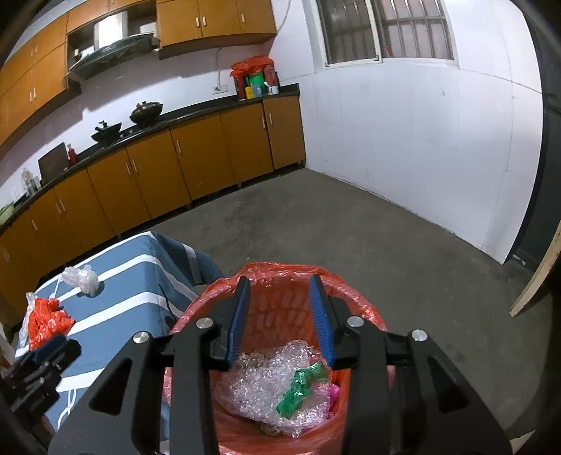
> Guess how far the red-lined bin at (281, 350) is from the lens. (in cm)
Roughly 35.4 centimeters
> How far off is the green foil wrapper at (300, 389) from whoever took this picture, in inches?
Roughly 10.5 inches
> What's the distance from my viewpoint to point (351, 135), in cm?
Roughly 145.0 centimeters
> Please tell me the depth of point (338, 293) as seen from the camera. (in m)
Roughly 0.284 meters
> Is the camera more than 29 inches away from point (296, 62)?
Yes
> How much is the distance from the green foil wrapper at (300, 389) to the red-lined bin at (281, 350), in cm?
Roughly 9.5 centimeters
